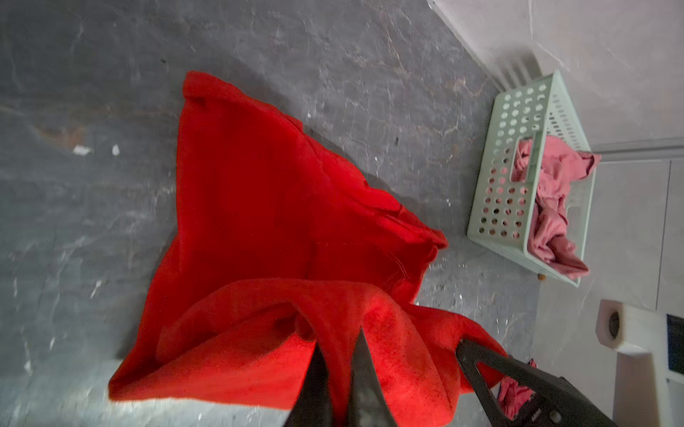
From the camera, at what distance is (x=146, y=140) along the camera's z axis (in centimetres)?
15.0

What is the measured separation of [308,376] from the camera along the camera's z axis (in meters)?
0.06

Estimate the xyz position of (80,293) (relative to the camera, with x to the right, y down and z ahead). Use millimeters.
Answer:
(-151, 48, 138)

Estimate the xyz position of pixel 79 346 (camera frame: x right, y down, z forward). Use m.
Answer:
(-0.152, 0.078, 0.139)

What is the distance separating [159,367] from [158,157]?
4.90 inches

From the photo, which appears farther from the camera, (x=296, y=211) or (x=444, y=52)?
(x=444, y=52)

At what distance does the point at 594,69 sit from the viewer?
14.87 inches

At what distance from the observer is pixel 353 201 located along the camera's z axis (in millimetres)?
232

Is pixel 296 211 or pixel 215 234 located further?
pixel 296 211

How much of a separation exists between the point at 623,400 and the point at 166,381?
27.1 centimetres

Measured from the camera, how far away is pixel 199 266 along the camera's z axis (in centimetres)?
16.6

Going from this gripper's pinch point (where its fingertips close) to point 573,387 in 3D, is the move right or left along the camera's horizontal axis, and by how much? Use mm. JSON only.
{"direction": "right", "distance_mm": 154}

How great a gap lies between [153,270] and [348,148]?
0.18 m

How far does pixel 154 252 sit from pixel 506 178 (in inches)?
16.42

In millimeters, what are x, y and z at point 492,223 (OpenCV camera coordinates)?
(221, 27, 350)

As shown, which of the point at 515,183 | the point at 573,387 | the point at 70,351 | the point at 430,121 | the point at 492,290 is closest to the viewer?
the point at 70,351

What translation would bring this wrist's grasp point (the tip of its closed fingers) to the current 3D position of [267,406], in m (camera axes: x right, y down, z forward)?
(-0.057, 0.096, 0.091)

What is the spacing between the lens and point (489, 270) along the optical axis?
0.43 meters

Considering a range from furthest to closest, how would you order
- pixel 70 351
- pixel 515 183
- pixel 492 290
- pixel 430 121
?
pixel 492 290 → pixel 515 183 → pixel 430 121 → pixel 70 351

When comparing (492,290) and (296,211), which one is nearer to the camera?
(296,211)

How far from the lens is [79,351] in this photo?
139 millimetres

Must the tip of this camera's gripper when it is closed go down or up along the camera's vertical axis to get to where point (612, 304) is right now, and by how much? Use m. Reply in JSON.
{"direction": "down", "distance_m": 0.020}

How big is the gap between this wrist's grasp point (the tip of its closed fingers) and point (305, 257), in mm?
122

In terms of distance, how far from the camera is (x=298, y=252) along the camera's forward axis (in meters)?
0.21

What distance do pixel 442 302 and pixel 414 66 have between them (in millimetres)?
306

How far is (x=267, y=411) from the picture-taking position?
20.6 cm

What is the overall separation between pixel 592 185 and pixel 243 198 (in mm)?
695
